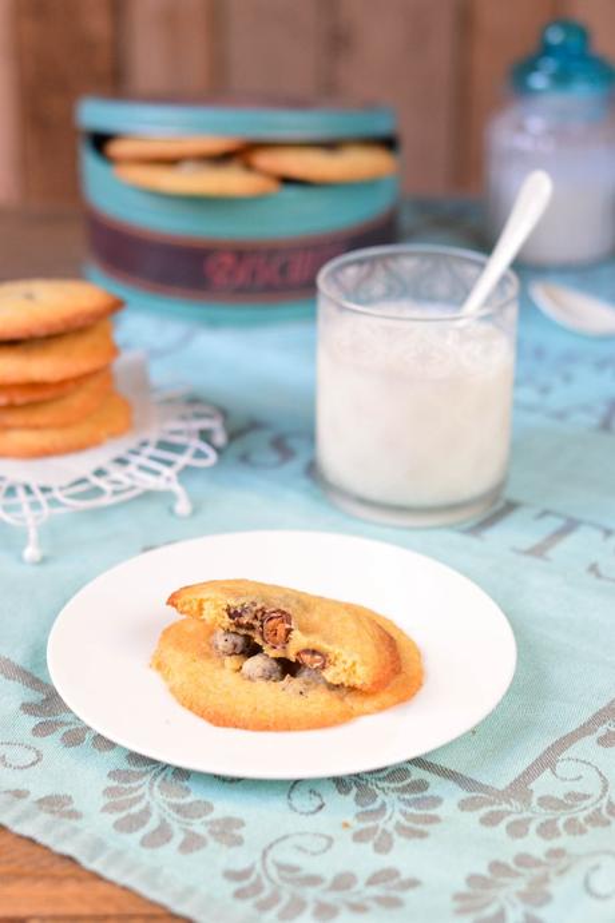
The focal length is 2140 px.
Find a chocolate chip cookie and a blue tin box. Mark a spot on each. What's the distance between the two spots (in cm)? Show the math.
Chocolate chip cookie: at (270, 681), depth ≈ 75.0 cm
Blue tin box: at (221, 229), depth ≈ 115.5 cm
Difference across the image ≈ 20.5 cm
Depth difference = 115.5 - 75.0 = 40.5 cm
Distance = √(difference across the image² + depth difference²) = √(20.5² + 40.5²) = 45.4 cm
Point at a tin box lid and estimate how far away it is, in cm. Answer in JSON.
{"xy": [234, 118], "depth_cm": 114.3}
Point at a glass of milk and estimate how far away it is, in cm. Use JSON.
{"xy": [413, 384], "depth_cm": 89.0}
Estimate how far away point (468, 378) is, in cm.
89.3
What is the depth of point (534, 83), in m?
1.238
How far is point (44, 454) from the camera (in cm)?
93.0
